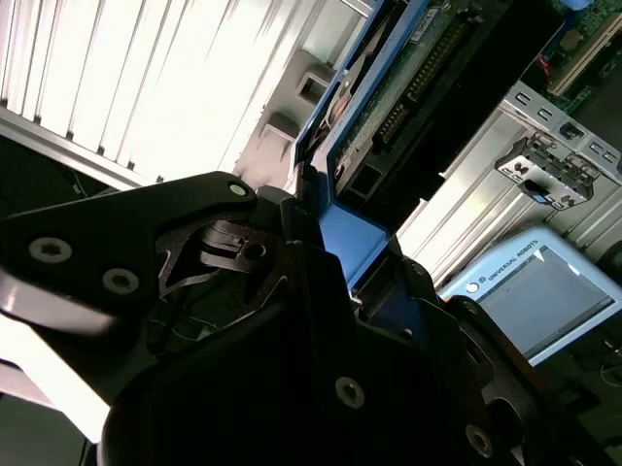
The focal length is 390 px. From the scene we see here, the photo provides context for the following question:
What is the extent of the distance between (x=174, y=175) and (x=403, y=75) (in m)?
0.425

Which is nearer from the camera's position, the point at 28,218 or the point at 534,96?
the point at 28,218

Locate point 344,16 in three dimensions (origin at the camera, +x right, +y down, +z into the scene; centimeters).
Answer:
(3.6, -22.5, 40.1)

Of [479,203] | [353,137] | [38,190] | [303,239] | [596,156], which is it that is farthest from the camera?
[38,190]

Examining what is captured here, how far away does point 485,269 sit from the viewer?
1.713ft

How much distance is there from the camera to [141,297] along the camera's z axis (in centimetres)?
6.7

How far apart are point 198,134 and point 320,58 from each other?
0.171 meters

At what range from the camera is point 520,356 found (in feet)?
0.359

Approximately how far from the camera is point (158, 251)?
0.086 m

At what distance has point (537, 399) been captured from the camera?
95 millimetres

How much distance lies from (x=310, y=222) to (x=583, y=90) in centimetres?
45.1

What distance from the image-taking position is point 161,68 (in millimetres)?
432

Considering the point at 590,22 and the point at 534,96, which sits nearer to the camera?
the point at 534,96

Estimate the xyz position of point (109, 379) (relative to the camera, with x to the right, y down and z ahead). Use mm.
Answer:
(-33, 25, 64)

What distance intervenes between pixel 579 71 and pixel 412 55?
15.09 inches

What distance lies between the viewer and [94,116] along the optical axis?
18.16 inches

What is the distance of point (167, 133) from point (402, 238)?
1.112 ft

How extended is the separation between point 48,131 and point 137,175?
11.5 cm

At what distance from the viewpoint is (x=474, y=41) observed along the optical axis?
0.355ft

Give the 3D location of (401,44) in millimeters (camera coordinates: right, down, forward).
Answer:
(35, -71, 145)

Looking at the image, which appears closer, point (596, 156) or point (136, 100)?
point (596, 156)

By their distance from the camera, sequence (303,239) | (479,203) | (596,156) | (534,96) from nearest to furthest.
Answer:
1. (303,239)
2. (534,96)
3. (596,156)
4. (479,203)

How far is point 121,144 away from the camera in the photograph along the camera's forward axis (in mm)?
479
